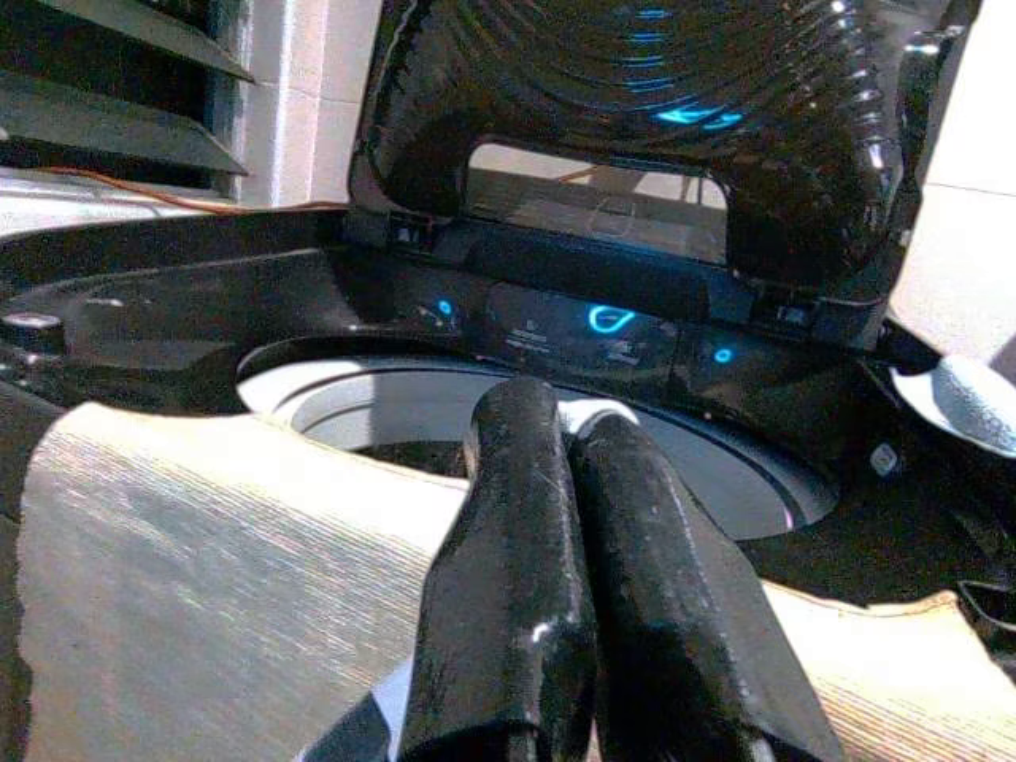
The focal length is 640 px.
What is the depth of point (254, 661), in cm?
21.3
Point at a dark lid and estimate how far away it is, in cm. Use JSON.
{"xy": [805, 103], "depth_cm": 48.0}
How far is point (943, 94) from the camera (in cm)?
48.1
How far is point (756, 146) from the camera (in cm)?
49.6
